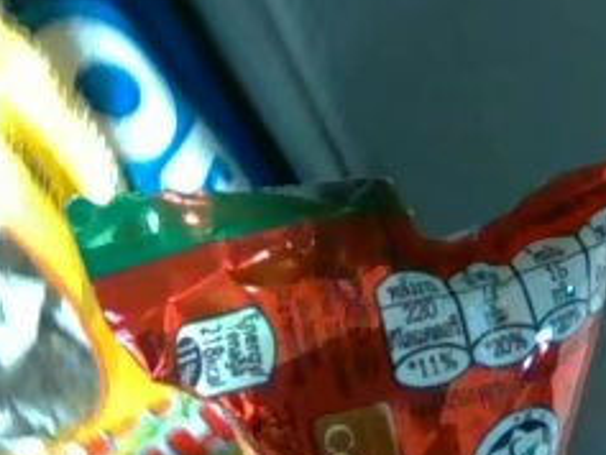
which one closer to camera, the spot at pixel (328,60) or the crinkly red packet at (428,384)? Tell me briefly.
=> The crinkly red packet at (428,384) is nearer the lens.
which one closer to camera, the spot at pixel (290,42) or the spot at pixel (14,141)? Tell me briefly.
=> The spot at pixel (290,42) is nearer the lens.
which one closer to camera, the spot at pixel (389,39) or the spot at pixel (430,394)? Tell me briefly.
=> The spot at pixel (430,394) is nearer the lens.
